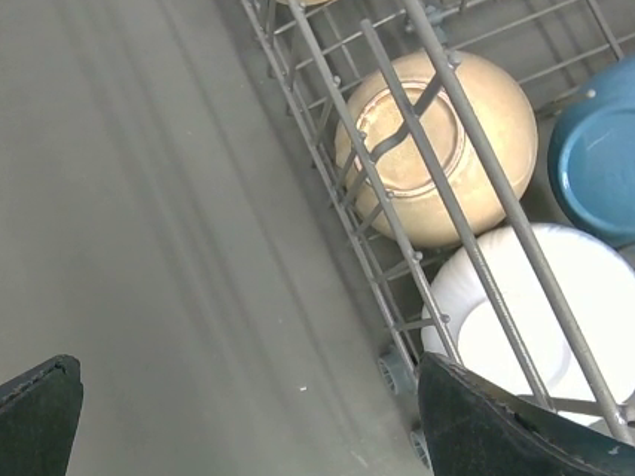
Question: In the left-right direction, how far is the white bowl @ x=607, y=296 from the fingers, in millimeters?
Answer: My estimate is 176mm right.

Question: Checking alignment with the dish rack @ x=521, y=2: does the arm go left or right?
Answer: From what I can see, right.

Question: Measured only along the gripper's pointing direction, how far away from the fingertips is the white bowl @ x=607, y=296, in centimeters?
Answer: 10.0cm from the fingertips.

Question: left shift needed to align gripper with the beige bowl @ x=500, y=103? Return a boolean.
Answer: False

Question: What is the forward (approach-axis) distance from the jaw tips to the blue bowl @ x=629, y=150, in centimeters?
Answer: The blue bowl @ x=629, y=150 is 16.9cm ahead.

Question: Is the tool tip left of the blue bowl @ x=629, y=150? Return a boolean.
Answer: True

